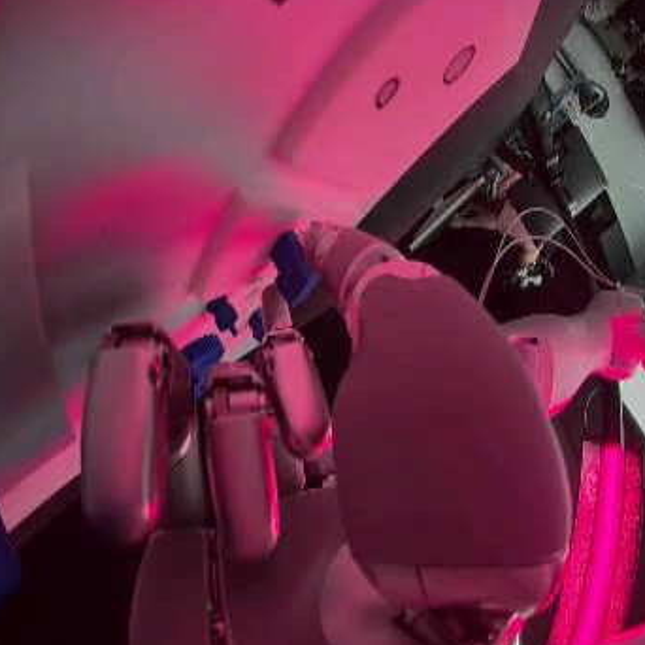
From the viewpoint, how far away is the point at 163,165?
0.187 feet

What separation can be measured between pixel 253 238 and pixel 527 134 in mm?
583

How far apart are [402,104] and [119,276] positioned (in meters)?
0.13

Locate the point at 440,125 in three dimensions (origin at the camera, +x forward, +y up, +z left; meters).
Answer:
(0.153, 0.116, -0.082)

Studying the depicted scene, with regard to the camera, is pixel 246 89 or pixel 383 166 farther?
pixel 383 166

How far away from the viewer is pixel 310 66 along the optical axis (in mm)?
63

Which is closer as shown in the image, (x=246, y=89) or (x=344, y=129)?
(x=246, y=89)

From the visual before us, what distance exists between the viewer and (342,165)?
0.12 metres

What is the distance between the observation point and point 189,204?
0.246ft

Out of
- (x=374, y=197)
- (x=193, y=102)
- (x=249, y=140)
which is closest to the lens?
(x=193, y=102)

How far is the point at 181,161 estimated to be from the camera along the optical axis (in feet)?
0.20

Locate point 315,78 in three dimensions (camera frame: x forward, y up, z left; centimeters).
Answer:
(6.8, 6.2, 0.3)

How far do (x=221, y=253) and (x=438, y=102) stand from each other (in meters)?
0.13

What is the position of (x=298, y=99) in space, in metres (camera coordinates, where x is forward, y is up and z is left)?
(0.072, 0.058, 0.009)

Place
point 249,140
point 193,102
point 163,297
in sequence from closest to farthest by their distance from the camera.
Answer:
point 193,102
point 249,140
point 163,297

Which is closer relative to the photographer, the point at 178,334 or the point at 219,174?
the point at 219,174

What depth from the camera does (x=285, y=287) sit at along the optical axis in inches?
4.99

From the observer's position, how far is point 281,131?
7.8cm

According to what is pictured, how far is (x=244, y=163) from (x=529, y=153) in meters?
0.60

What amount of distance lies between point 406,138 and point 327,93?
0.09m

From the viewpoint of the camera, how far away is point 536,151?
0.36 metres

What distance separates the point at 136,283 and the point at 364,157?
116mm

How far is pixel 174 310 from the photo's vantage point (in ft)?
0.38
